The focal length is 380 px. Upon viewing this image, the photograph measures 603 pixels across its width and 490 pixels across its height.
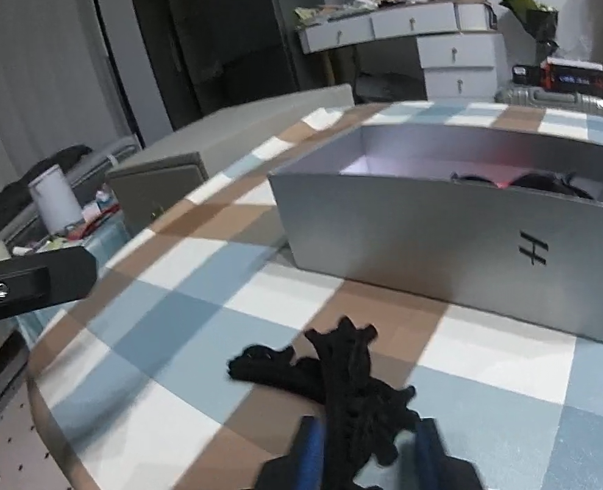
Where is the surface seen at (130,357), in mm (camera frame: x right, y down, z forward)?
(-110, 64, 213)

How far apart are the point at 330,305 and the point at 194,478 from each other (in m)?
0.111

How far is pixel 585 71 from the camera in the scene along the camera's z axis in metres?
0.958

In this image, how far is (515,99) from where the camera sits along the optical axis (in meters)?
1.181

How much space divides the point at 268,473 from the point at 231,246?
0.744ft

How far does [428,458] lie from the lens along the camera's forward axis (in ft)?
0.274

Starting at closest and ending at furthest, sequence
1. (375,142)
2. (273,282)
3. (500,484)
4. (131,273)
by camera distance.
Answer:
(500,484), (273,282), (375,142), (131,273)

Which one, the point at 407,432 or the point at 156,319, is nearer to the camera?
the point at 407,432

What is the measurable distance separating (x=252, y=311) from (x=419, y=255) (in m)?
0.100

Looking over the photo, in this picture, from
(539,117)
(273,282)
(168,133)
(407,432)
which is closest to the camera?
(407,432)

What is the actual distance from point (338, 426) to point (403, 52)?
2228 millimetres

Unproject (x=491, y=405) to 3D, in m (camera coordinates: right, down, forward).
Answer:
(0.070, 0.058, 0.117)

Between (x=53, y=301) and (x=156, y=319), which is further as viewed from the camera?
(x=156, y=319)

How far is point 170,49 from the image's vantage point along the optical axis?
7.763ft

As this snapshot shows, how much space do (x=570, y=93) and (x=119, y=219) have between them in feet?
4.876

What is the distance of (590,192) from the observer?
172mm

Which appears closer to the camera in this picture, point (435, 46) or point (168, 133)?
point (435, 46)

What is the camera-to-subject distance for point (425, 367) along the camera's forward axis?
0.143m

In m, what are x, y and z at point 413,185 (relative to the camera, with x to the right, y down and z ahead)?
(0.045, -0.026, 0.152)

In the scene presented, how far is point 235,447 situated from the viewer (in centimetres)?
13.6

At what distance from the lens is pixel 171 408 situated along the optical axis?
16.6 centimetres

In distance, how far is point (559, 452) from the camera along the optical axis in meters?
0.090

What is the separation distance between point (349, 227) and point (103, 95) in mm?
3440
